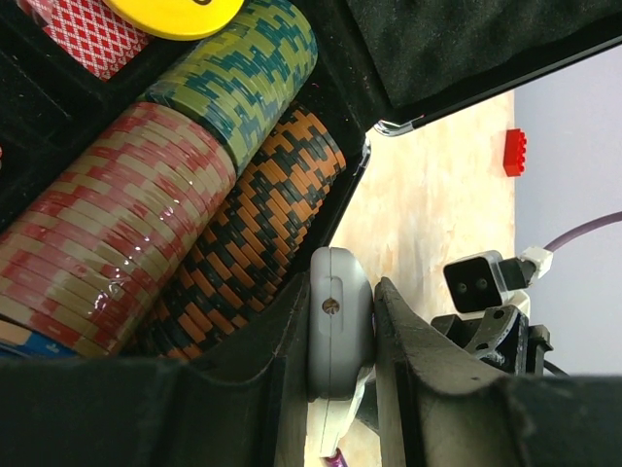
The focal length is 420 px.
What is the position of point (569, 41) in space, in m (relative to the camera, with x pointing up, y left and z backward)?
(0.092, -0.124, -0.192)

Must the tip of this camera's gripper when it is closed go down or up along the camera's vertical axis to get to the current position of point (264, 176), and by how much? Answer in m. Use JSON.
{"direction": "up", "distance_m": 0.041}

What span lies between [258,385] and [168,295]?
83mm

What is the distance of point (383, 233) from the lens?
1.004ft

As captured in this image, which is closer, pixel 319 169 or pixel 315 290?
pixel 315 290

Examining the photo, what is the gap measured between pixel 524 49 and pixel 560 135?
55.2cm

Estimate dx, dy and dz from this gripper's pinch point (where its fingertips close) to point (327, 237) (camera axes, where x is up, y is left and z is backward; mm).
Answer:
(17, 3, -42)

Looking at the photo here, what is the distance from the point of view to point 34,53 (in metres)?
0.115

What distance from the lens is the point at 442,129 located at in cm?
40.3

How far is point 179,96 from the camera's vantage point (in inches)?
4.96

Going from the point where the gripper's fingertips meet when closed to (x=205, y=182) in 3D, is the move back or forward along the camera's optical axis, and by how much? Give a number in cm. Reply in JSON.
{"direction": "back", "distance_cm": 2.3}

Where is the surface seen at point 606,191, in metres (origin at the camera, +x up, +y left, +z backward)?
(0.065, -0.457, -0.612)

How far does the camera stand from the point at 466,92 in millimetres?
209

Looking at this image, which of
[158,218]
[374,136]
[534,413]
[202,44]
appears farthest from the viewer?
[374,136]

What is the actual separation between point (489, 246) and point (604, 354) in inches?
11.41

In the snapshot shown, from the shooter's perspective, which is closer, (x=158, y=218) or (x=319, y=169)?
(x=158, y=218)

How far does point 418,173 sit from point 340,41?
0.612 ft

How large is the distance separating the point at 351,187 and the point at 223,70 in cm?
9.1

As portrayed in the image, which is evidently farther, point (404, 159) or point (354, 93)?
point (404, 159)

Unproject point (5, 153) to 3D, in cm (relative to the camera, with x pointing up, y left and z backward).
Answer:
(2.0, 7.7, -11.1)

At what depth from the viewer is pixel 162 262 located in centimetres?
11.6

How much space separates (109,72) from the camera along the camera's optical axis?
0.444ft

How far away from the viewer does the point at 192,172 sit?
0.121 meters

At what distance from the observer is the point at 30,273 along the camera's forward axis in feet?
0.313

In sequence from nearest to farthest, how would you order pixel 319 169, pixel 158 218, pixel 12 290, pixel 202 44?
1. pixel 12 290
2. pixel 158 218
3. pixel 202 44
4. pixel 319 169

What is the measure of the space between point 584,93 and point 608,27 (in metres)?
0.553

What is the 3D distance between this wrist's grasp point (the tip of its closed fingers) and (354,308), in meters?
0.026
